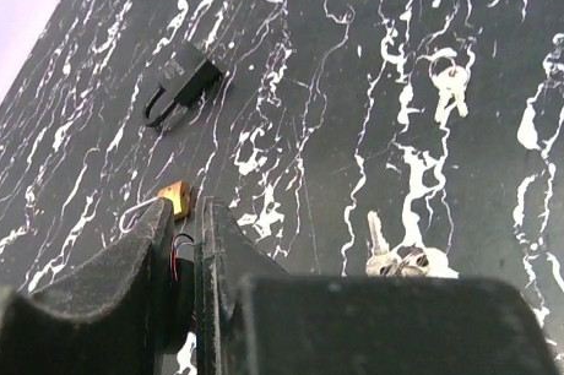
[request] What's the camera's distance to the black lock at column 190, row 72?
[1] 88.8 centimeters
[2] 180.8 centimeters
[3] 43.6 centimeters
[4] 21.4 centimeters
[reply] 3
[request] Before I do anything, I need to know how wide the black lock at column 190, row 72 is.
[1] 1.1 centimeters
[2] 3.8 centimeters
[3] 7.1 centimeters
[4] 2.0 centimeters
[reply] 2
